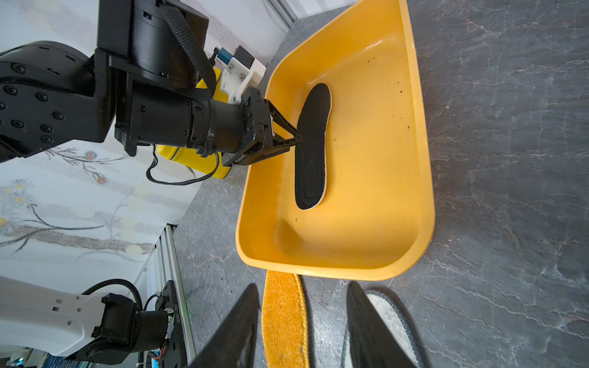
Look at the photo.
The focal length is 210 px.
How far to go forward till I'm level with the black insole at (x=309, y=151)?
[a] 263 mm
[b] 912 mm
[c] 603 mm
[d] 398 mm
a
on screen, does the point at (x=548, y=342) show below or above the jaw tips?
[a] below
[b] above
a
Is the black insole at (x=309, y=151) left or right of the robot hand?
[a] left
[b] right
b
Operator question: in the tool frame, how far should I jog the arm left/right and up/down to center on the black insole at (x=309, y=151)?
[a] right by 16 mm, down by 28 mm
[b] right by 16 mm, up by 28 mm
a
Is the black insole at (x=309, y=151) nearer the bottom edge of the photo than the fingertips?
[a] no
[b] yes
a
